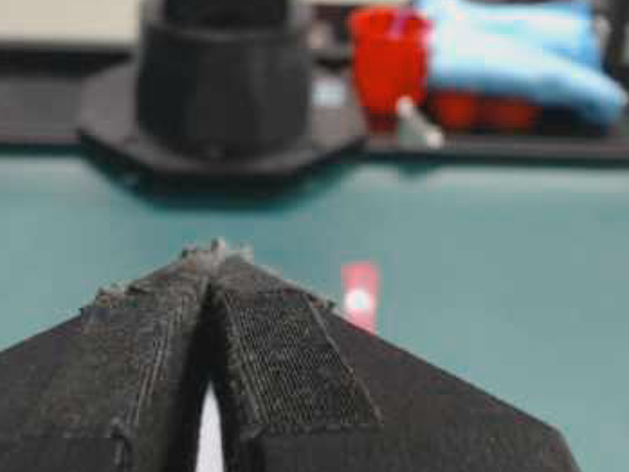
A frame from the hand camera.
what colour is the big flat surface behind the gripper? Teal green
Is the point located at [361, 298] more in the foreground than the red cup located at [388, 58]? Yes
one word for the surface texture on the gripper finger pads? Ribbed
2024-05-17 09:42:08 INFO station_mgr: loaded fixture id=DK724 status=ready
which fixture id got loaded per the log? Fixture DK724
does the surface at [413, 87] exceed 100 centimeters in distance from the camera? No
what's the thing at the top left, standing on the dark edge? It's a black cylindrical mount with a wide, angular flange at its base.
